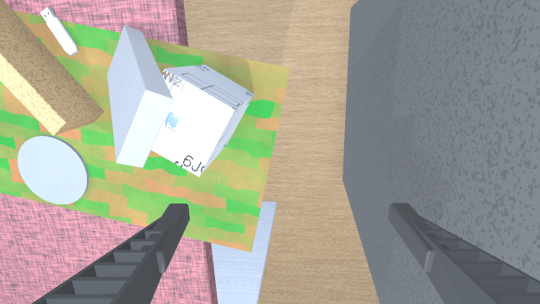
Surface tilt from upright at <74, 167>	90 deg
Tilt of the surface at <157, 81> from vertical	0 deg
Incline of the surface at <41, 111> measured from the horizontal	0 deg
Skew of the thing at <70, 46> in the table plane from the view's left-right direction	61 deg
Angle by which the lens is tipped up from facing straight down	20 deg
